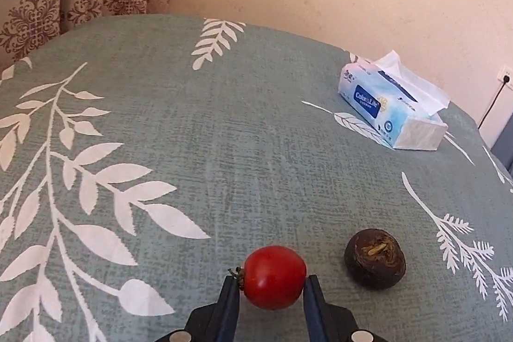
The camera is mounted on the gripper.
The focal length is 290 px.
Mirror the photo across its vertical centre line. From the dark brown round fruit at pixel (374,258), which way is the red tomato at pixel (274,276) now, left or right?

right

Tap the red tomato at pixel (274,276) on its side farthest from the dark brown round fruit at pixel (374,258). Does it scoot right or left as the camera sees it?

right

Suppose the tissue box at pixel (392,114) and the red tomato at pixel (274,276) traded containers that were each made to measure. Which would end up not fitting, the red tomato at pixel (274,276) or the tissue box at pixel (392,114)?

the tissue box

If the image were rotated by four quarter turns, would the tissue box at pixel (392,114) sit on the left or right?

right

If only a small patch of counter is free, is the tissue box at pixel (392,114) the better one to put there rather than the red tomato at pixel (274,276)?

no

